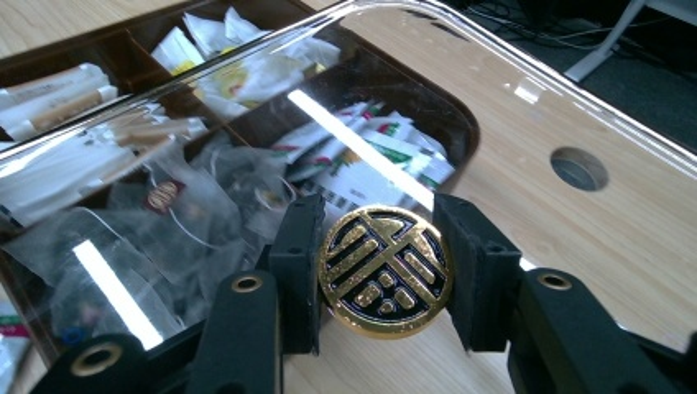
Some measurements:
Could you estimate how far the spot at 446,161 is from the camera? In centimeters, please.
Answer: Around 23.7 cm.
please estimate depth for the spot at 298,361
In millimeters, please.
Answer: Around 199 mm.
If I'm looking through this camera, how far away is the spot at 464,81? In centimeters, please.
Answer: Around 36.1 cm.
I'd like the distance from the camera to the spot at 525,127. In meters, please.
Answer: Around 0.330 m.
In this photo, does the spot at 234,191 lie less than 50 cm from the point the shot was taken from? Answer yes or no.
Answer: Yes.
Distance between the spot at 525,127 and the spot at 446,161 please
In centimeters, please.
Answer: Around 14.2 cm.
